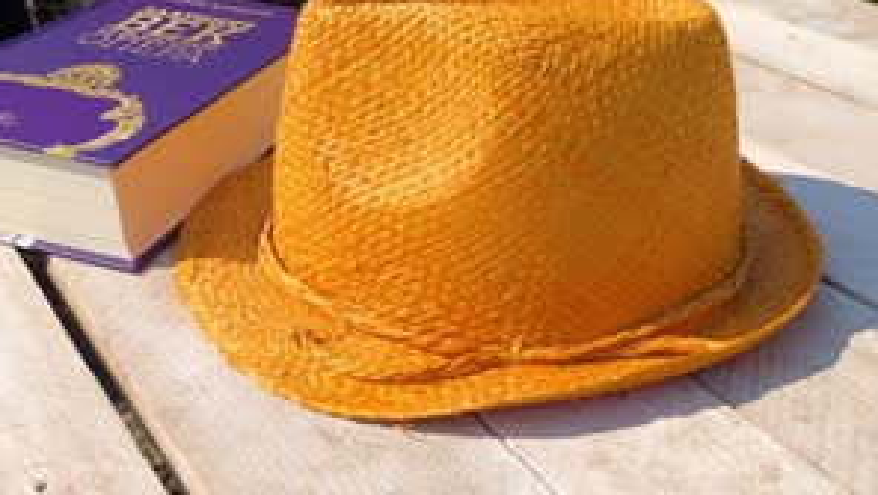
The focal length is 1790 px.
What's the spatial distance between the hat brim near <330, 389> and the purple book cover near <96, 78> in centimeters? Reply in plain English. Answer: The distance from the hat brim near <330, 389> to the purple book cover near <96, 78> is 21.9 centimeters.
How long would the hat band be if I held it up to a ruler in centimeters? Reply in plain English. Answer: Measured along its longest side, the hat band is about 17.1 centimeters.
